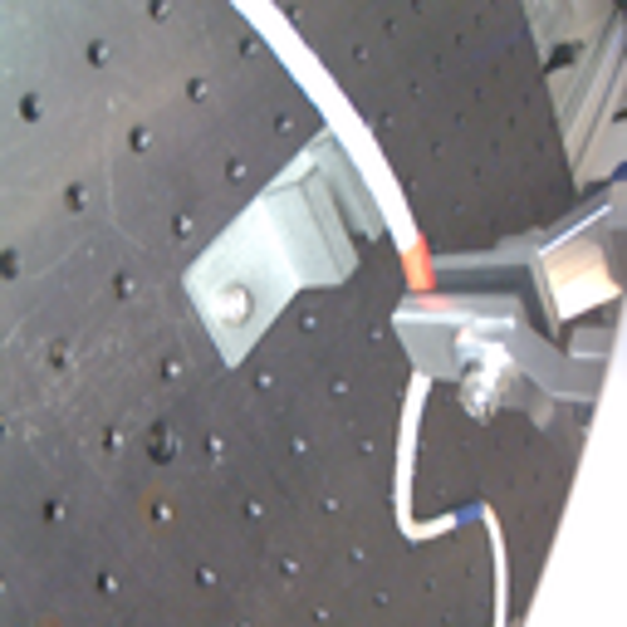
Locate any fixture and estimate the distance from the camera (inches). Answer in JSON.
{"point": [276, 237], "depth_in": 7}
